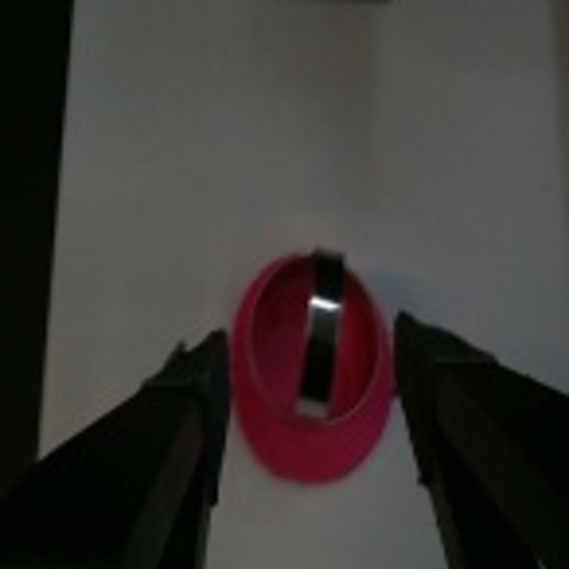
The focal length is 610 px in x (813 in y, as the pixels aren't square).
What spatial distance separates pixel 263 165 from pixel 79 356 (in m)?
0.114

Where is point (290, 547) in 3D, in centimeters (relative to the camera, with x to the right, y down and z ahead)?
(0.3, 9.0, 27.7)

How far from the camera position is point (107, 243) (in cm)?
30.0

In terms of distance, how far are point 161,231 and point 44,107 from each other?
8.0 cm

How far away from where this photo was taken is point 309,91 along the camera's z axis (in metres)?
0.319

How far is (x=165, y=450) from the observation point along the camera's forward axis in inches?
3.58

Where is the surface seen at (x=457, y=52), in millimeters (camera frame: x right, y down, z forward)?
(93, -93, 327)

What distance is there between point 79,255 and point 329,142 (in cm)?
13.2

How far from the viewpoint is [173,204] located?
0.305 m

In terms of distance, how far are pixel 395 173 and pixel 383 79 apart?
4.0cm

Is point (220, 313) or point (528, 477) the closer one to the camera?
point (528, 477)

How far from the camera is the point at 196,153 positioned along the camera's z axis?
0.311 metres

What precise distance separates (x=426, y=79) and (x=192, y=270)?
0.474 ft

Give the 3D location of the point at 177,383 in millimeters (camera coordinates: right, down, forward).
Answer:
(-20, 14, 114)

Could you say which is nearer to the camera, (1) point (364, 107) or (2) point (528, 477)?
(2) point (528, 477)

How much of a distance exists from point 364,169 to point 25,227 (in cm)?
17.1

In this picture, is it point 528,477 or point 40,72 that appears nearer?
point 528,477

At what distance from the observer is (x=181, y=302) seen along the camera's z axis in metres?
0.296

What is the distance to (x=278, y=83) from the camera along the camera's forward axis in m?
0.319

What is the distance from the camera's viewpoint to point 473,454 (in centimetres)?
10.1

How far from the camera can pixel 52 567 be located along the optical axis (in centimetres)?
7.1
